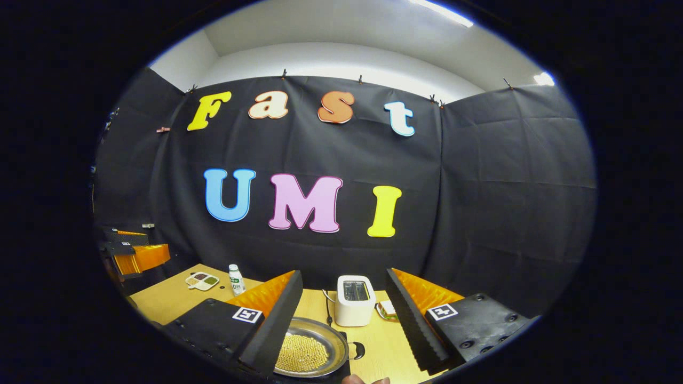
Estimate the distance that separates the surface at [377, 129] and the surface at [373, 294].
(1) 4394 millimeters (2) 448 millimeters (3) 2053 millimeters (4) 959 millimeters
4
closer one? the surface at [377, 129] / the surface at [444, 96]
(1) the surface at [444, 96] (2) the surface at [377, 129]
2
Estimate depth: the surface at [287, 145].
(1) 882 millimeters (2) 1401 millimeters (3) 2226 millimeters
1
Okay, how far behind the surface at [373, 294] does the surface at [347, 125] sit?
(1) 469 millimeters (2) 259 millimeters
1
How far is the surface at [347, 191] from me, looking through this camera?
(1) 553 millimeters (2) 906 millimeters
2
